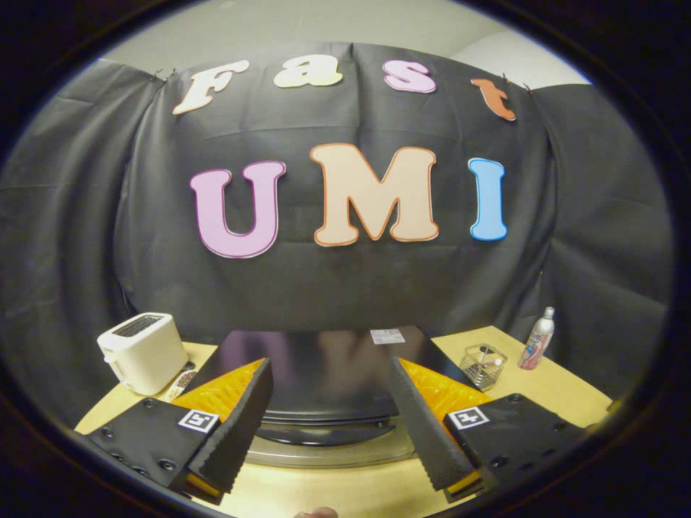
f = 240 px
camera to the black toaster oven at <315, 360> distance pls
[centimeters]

Around 27.6 cm.

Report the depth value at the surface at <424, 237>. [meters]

Around 0.674 m.

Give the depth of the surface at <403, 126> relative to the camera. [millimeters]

Around 619 mm.

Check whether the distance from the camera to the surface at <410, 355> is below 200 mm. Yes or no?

No.

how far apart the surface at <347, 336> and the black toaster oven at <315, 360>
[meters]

Around 0.080 m.

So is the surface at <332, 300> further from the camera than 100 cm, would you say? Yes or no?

No.

